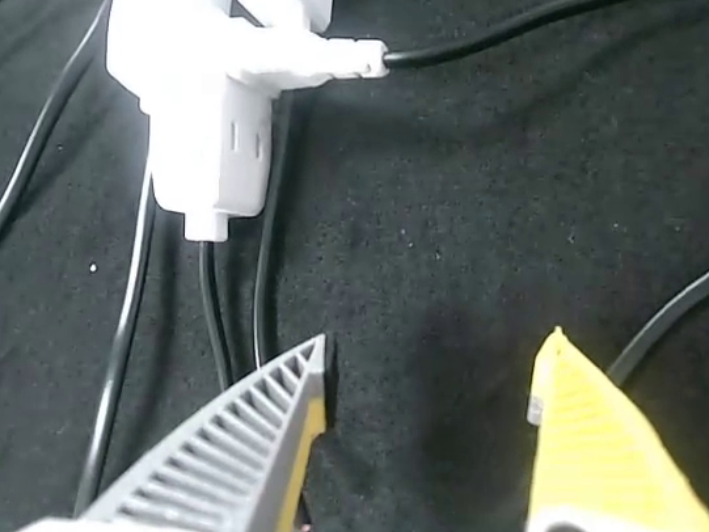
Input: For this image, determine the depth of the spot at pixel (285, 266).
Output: Close to 16.3 centimeters.
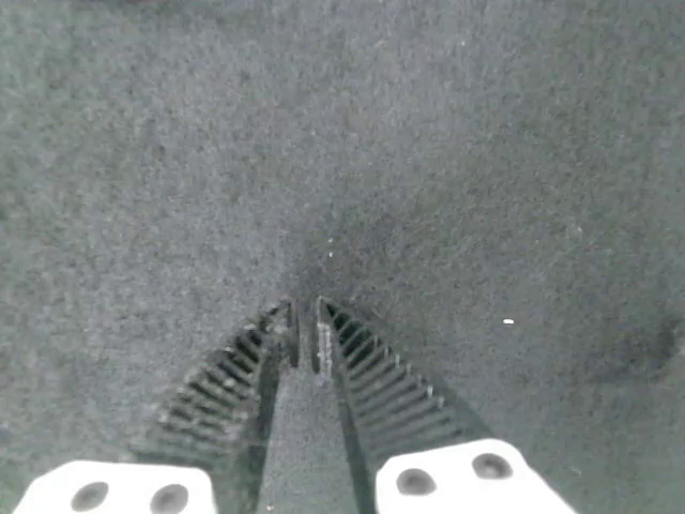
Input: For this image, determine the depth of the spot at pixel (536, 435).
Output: Close to 14.1 centimeters.
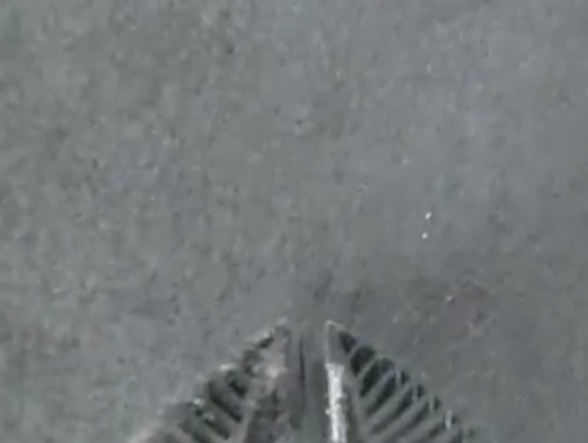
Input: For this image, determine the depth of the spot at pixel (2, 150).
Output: Close to 12.9 centimeters.
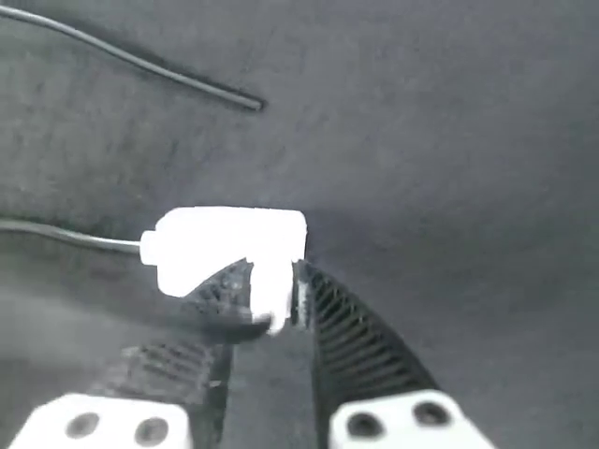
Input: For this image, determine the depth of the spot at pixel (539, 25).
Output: Close to 13.2 centimeters.
